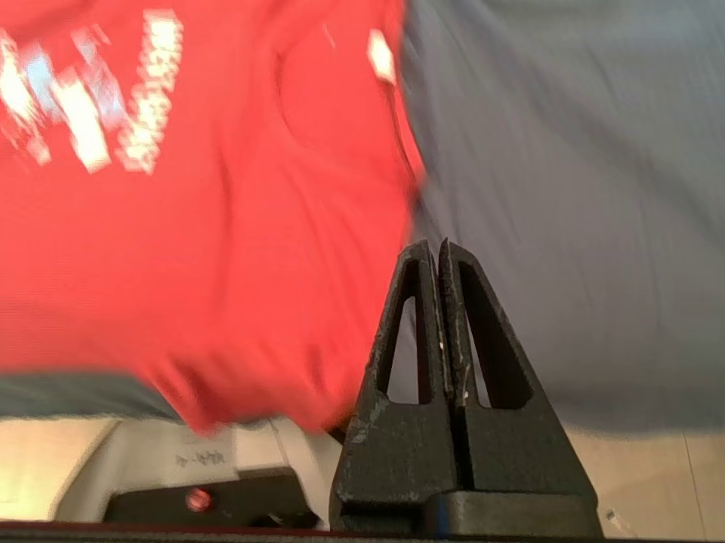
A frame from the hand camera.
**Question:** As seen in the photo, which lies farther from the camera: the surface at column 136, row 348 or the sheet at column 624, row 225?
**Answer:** Probably the surface at column 136, row 348.

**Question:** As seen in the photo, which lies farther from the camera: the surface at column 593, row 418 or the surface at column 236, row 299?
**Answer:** Probably the surface at column 236, row 299.

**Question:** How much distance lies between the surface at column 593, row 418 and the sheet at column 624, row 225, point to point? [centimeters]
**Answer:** Close to 11.6 cm.

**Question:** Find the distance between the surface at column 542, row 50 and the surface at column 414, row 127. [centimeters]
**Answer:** It comes to 10.0 cm.

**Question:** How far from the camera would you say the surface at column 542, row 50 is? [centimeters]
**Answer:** Depth: 31.7 cm.

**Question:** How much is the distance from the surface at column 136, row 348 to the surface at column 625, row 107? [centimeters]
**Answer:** approx 35.9 cm

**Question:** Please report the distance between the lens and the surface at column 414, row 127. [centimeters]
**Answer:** About 32.5 cm from the camera.

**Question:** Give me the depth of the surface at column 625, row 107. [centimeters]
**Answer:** The surface at column 625, row 107 sits about 29.5 cm away.

